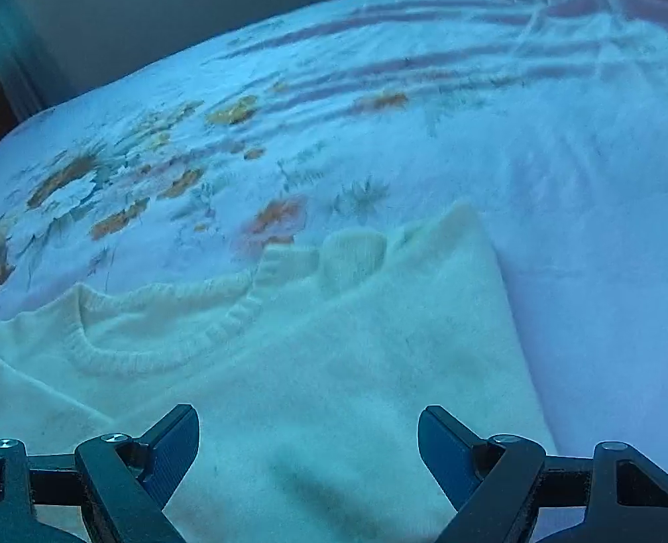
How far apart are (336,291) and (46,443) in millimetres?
188

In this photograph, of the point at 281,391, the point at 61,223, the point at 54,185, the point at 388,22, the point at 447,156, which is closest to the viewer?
the point at 281,391

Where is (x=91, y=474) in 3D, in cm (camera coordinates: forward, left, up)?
(7.4, 4.2, -3.5)

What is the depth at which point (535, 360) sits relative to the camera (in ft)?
0.66

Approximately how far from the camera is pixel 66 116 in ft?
3.22

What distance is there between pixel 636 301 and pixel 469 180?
141 millimetres

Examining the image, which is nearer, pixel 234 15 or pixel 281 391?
pixel 281 391

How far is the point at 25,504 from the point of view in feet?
0.19

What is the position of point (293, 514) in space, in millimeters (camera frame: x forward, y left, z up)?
(170, 14, -91)

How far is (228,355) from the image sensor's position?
25.8cm

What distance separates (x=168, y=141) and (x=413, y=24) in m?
0.37

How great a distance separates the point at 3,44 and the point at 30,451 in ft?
6.39

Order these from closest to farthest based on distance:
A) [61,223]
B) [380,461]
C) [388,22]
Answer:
1. [380,461]
2. [61,223]
3. [388,22]

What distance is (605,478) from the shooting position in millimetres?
71

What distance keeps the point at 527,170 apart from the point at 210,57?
0.76 metres

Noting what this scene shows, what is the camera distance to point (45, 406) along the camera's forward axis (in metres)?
0.26

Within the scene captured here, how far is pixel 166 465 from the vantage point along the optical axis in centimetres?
10.4

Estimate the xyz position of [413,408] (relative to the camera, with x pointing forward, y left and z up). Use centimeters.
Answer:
(19.3, -3.3, -5.5)

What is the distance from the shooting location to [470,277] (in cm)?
22.7

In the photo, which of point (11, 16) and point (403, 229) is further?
point (11, 16)

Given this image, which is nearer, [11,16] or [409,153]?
[409,153]

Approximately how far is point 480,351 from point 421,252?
0.07 meters

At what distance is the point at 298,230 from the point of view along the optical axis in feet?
1.08
